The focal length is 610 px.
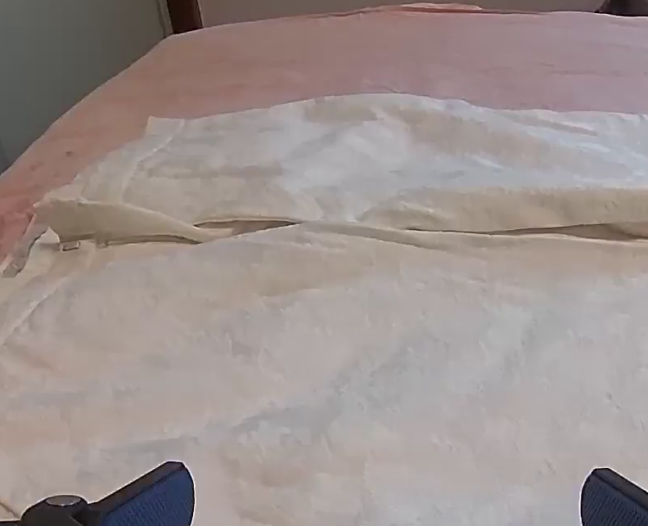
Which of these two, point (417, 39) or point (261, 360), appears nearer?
point (261, 360)

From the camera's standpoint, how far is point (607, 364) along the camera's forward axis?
242mm

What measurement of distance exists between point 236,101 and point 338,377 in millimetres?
348

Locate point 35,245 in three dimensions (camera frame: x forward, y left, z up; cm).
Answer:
(37.1, 18.9, 1.5)

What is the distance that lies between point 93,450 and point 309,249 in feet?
0.503

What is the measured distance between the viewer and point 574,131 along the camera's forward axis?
17.52 inches

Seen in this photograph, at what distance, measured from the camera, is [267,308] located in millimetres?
294

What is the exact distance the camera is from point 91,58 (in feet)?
4.153

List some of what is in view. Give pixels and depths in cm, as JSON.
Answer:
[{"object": "pink bedspread", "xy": [484, 56], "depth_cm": 60.7}]

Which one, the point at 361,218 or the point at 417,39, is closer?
the point at 361,218

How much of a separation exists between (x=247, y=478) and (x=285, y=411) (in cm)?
3.5

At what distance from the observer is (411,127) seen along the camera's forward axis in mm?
447

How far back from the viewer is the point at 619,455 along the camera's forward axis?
20.7cm

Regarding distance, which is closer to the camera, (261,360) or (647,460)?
(647,460)

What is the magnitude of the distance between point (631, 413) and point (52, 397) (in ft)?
0.838

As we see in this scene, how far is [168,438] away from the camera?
0.239 meters

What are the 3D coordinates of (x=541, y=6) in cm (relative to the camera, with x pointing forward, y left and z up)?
(146.8, -55.3, 69.7)

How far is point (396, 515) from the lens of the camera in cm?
20.2
